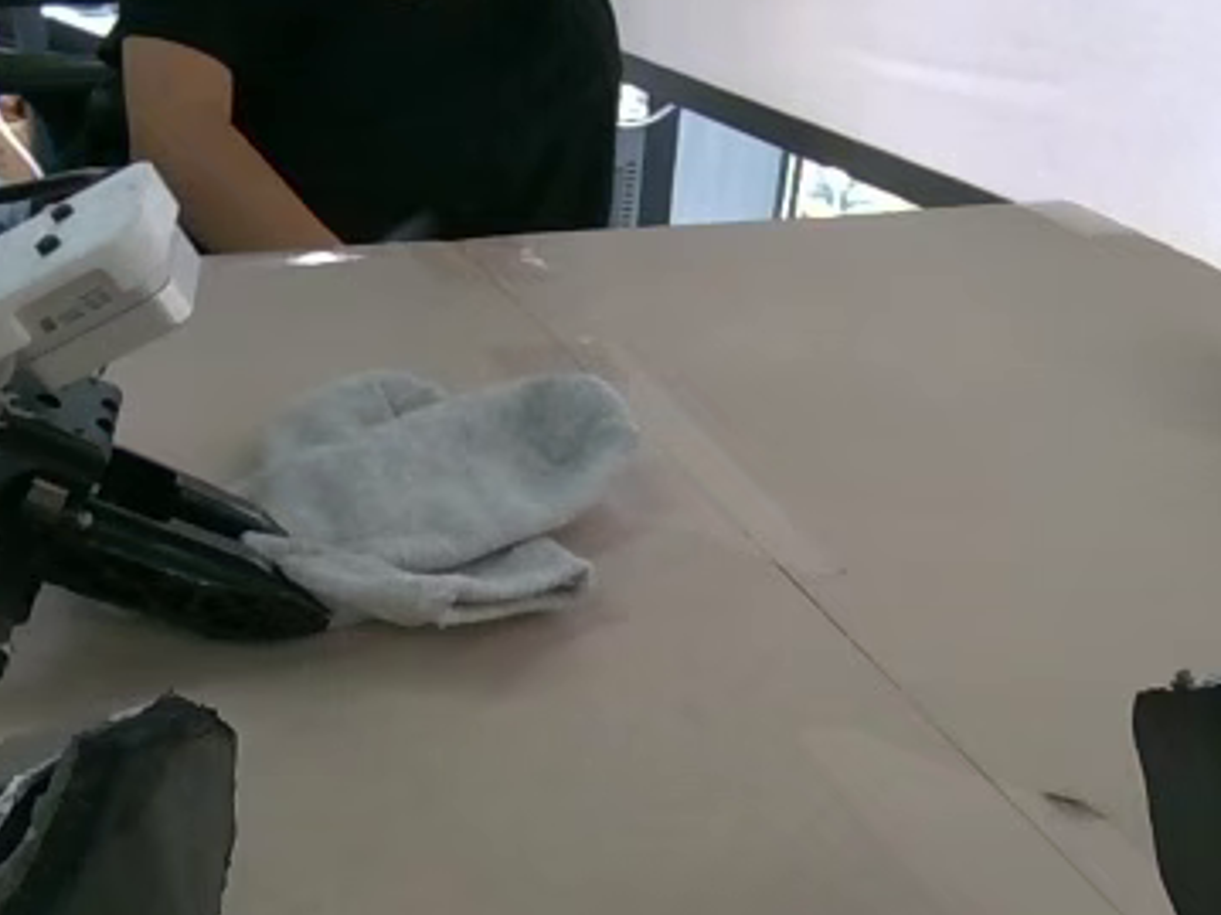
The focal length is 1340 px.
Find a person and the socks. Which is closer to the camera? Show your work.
Person: pixel (382, 5), depth ~ 85.0 cm
Socks: pixel (437, 484), depth ~ 42.5 cm
Comparison: 42.5 < 85.0
Closer: socks
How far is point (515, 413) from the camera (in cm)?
45.2
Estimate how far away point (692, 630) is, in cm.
37.4
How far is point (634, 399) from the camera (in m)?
0.509
